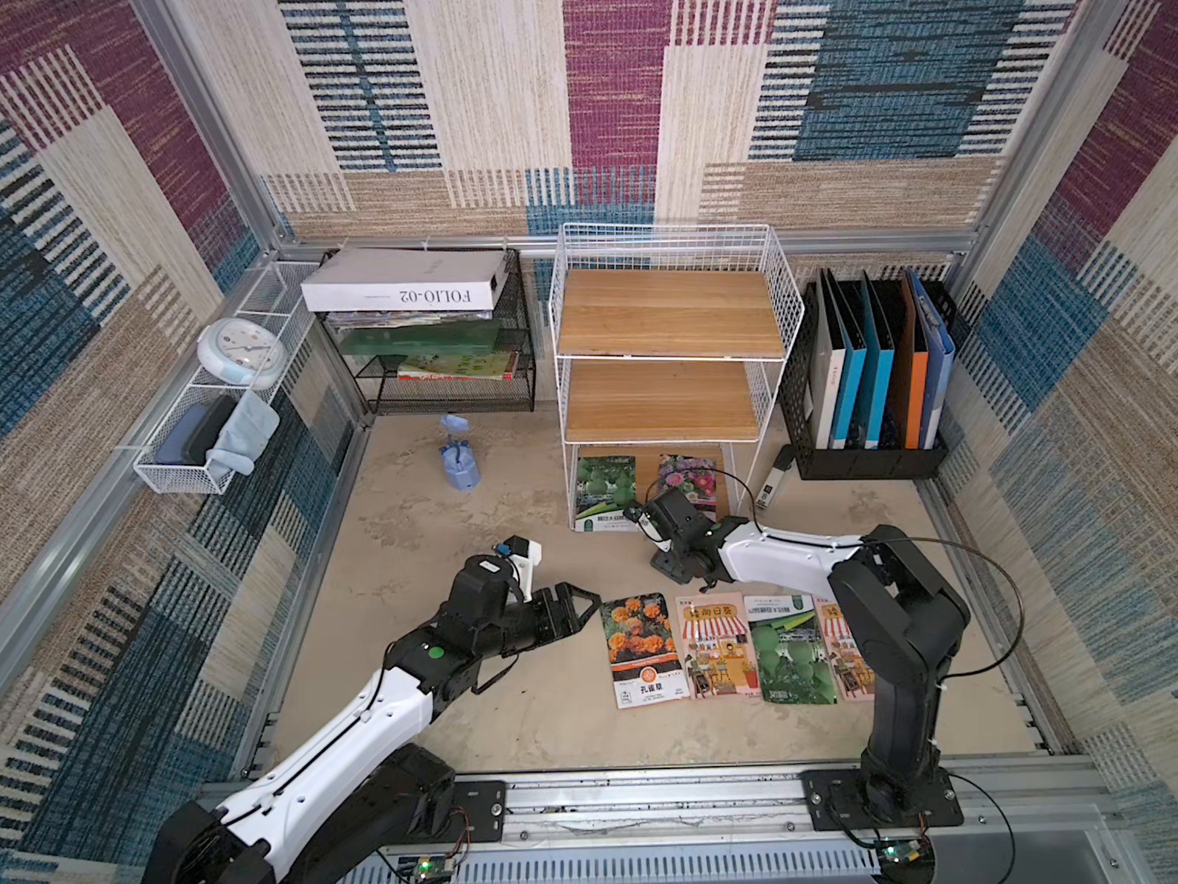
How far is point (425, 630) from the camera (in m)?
0.63
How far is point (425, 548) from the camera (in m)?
1.01
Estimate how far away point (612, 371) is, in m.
0.95
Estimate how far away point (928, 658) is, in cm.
50.0
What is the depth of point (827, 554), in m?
0.57
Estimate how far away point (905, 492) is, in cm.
108.2
